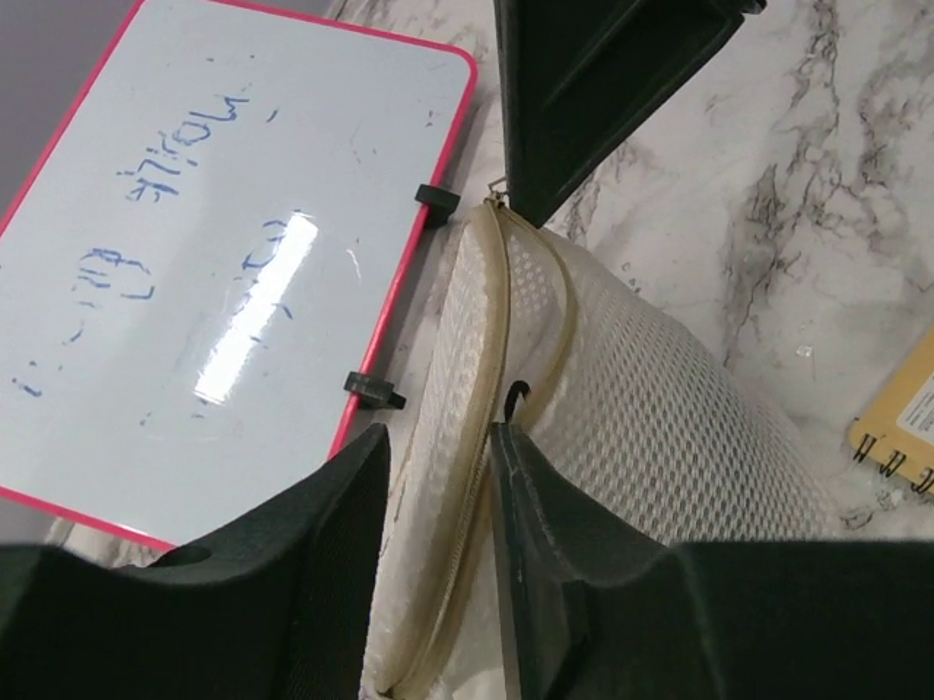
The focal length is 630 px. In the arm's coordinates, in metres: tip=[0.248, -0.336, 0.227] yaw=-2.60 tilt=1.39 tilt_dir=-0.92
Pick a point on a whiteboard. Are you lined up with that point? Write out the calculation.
Whiteboard: at (121, 394)
Spot straight below the gripper: (438, 436)
Offset right in the picture ≈ -0.310 m
Offset up in the picture ≈ 0.121 m
Picture right, in the arm's axes = (cos(yaw), sin(yaw)) = (cos(-2.60), sin(-2.60)) = (-0.857, -0.516)
Picture up, in the arm's axes = (-sin(yaw), cos(yaw)) = (0.516, -0.857)
Move = offset right × picture right + offset up × picture up = -0.310 × (-0.857, -0.516) + 0.121 × (0.516, -0.857) = (0.328, 0.056) m
Target = tip + move = (0.248, -0.336) + (0.328, 0.056) = (0.576, -0.280) m
Length of the move = √(0.328² + 0.056²) = 0.333 m
Lined up (within 0.02 m)? 0.333 ≥ 0.02, so no
